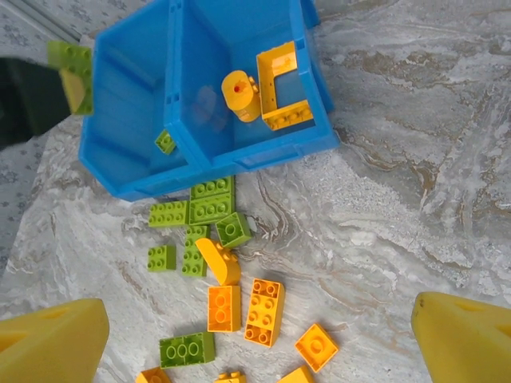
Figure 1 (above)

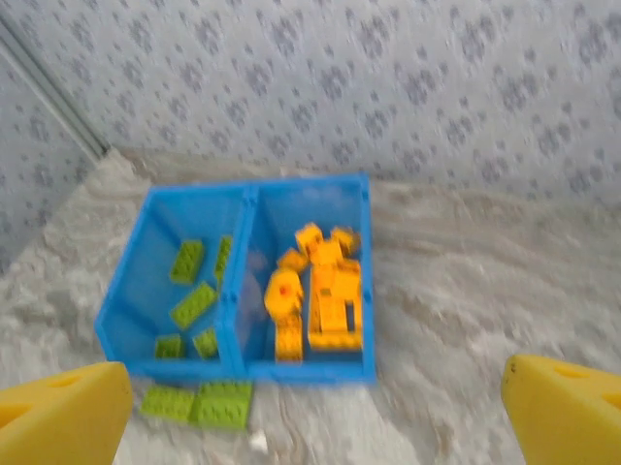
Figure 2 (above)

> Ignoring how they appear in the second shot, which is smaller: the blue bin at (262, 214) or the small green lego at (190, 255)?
small green lego
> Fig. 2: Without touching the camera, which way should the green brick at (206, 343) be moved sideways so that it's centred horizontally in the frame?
right
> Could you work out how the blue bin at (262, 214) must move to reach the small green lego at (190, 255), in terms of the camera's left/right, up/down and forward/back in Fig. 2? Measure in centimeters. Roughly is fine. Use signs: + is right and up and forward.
(-11, -6, 6)
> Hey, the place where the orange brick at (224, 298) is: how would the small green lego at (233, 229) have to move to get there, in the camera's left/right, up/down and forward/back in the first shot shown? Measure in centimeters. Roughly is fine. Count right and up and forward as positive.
(-1, -7, -3)
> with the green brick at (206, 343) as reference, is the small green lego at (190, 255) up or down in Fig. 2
up
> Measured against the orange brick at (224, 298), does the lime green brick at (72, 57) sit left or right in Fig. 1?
left
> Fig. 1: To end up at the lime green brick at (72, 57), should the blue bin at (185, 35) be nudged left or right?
left
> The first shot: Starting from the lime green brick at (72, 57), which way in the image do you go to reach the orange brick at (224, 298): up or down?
down
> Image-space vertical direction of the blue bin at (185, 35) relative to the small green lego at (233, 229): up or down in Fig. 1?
up
